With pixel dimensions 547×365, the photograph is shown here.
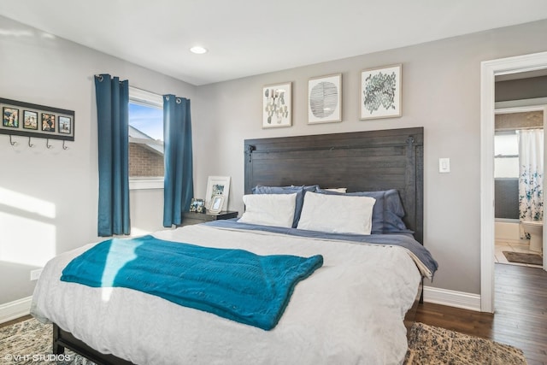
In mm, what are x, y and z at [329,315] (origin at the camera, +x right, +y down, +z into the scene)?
(211, 504, 1188)

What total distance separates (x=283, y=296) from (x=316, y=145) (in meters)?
2.47

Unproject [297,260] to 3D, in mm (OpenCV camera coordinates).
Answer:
(127, 406, 1642)

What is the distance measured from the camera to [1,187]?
2561mm

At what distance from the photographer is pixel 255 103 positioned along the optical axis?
13.1 ft

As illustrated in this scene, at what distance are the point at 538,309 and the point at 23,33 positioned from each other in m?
5.13

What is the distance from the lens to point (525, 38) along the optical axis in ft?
8.83

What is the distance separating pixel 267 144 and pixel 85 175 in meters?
1.97

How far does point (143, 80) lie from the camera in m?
3.72

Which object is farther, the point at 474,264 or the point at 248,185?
the point at 248,185

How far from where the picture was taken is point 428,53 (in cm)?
305

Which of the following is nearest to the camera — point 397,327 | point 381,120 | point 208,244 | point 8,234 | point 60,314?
point 397,327

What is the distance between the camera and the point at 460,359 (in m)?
2.05

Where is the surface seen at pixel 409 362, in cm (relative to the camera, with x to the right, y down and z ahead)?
(88, 116, 204)

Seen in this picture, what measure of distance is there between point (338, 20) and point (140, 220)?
2973mm

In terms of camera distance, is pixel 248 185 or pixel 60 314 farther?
pixel 248 185

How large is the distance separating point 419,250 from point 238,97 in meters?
2.85

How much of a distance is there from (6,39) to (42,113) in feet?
2.02

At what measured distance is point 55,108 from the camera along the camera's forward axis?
2881mm

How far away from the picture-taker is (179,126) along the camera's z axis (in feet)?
13.4

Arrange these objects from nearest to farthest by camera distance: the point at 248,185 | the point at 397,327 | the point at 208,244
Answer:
the point at 397,327
the point at 208,244
the point at 248,185

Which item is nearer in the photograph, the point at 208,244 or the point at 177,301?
the point at 177,301

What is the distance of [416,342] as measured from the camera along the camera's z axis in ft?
7.45
